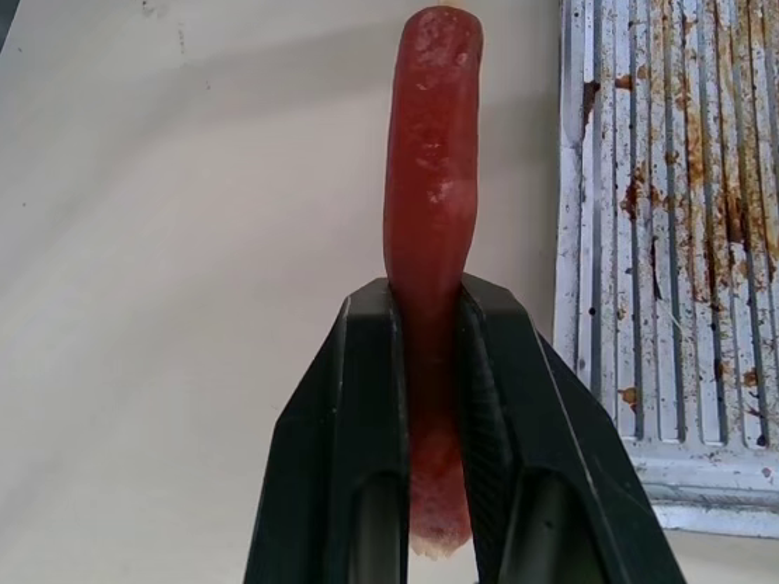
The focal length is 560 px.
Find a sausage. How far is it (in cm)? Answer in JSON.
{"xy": [434, 128], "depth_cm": 8.7}
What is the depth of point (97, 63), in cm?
17.4
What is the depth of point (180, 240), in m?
0.166
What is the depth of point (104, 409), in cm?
15.4
